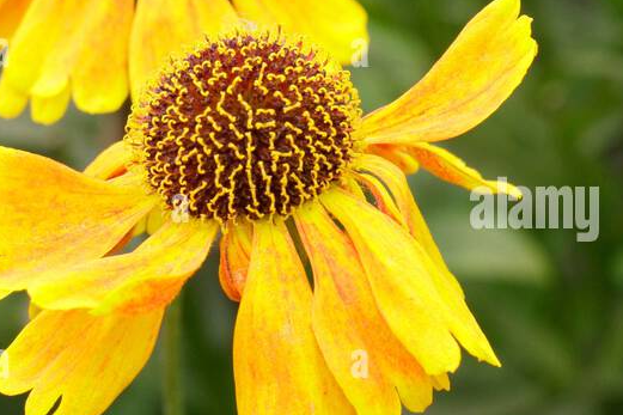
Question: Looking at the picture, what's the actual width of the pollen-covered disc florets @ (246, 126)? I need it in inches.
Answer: ~0.8 inches

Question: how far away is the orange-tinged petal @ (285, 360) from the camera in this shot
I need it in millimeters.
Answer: ~256 millimeters

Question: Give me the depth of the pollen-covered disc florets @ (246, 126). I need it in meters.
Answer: ~0.265 meters

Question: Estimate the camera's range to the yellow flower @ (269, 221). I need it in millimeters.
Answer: ~266 millimeters

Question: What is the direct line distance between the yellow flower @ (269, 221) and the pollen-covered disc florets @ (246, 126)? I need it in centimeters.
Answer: ~0.9 centimeters

